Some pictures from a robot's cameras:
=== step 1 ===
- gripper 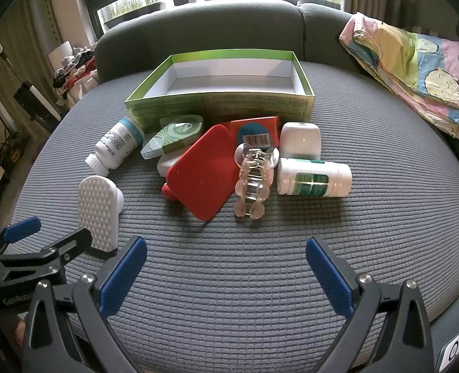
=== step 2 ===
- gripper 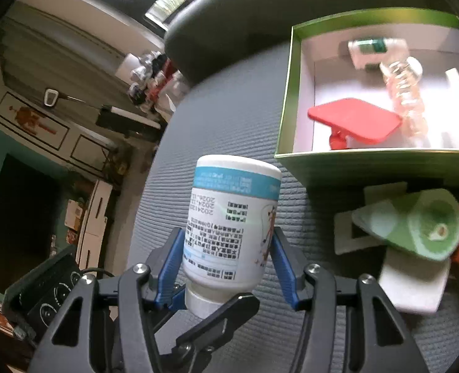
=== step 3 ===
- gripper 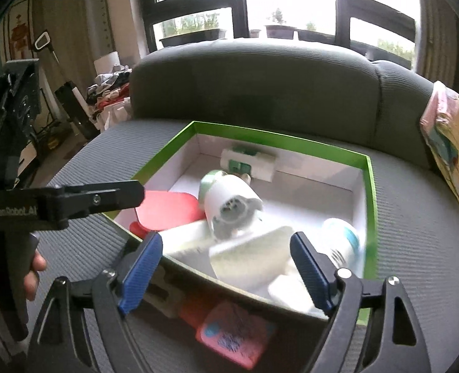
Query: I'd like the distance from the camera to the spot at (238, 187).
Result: 17.3 centimetres
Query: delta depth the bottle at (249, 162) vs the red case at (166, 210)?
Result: 5.4 centimetres
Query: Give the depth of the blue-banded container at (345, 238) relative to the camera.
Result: 15.0 centimetres
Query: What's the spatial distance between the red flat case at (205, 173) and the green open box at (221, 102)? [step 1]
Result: 10.6 centimetres
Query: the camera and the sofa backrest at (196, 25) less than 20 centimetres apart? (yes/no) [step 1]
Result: No
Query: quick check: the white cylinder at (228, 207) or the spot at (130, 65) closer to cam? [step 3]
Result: The white cylinder at (228, 207)
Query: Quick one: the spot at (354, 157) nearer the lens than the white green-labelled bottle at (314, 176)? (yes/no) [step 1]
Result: No
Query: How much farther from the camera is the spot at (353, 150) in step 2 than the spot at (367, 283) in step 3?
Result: 2.8 centimetres
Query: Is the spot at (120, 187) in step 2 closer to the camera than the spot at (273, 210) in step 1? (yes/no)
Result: No
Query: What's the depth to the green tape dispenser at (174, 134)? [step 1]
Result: 22.5 centimetres
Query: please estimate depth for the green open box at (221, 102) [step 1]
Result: 23.3 centimetres
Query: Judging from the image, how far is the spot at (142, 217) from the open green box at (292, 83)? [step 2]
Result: 37.8 centimetres
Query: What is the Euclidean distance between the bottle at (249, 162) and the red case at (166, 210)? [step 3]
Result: 13.1 centimetres
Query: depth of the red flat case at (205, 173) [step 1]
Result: 19.3 centimetres
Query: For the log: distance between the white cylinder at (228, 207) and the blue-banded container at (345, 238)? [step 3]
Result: 11.8 centimetres
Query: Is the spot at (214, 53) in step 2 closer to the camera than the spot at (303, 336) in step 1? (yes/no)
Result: No
